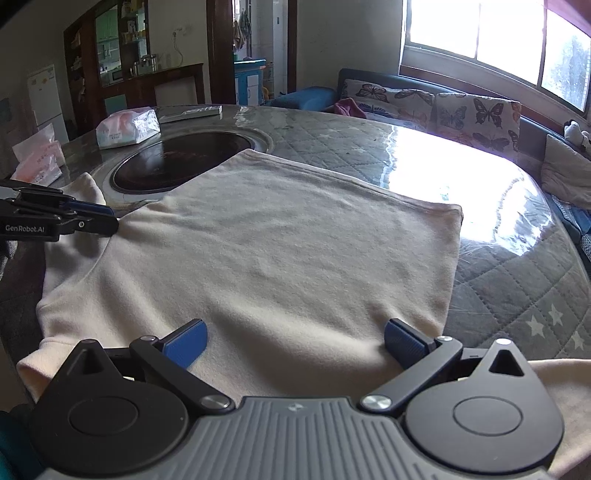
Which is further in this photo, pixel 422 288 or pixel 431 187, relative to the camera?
pixel 431 187

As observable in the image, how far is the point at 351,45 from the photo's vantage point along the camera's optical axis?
1.43 m

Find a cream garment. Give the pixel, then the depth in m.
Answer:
(273, 258), 0.203 m

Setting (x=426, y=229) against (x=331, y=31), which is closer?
(x=426, y=229)

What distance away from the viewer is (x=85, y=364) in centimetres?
6.0

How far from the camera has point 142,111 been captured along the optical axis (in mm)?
419

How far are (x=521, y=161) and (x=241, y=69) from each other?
270.7cm

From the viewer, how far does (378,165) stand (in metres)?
0.33

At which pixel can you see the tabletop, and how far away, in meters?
(517,295), 0.172 meters

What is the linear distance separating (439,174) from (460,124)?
4.691 feet

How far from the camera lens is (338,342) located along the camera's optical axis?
15.0 cm

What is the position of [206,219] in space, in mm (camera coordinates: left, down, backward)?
(82, -34, -239)

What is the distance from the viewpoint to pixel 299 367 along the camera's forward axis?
13.7 centimetres

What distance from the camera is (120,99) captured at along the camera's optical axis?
7.929 ft

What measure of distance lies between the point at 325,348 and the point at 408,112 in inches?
66.54

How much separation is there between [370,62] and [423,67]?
2.232 feet

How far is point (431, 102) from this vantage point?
1336 millimetres

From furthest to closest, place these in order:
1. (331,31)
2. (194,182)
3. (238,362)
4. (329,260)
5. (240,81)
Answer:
(240,81) → (331,31) → (194,182) → (329,260) → (238,362)

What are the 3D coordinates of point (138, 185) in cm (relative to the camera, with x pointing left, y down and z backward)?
(20.5, -9.2, -30.3)
